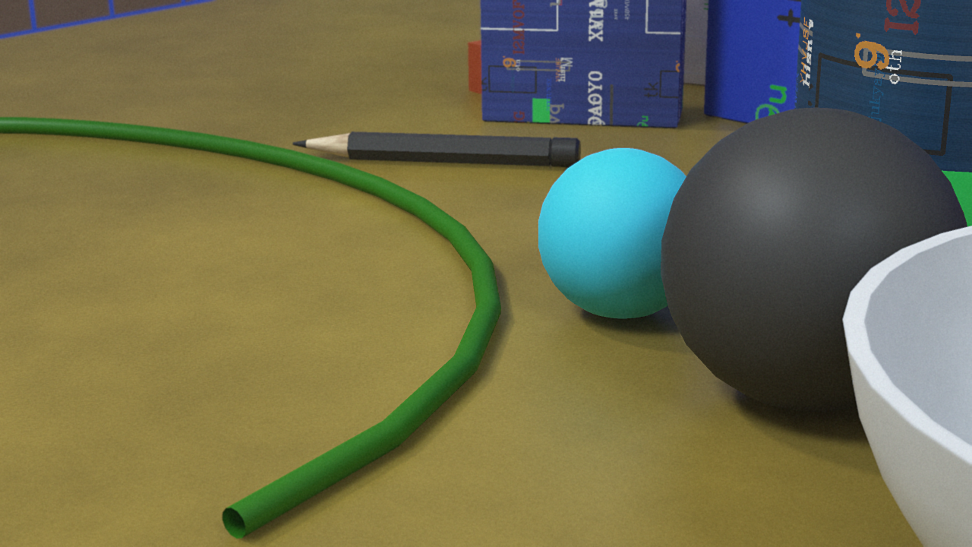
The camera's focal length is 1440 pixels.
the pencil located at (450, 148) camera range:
46.2 cm
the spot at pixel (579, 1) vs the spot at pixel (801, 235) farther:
The spot at pixel (579, 1)
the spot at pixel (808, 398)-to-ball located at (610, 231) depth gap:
4.3 cm
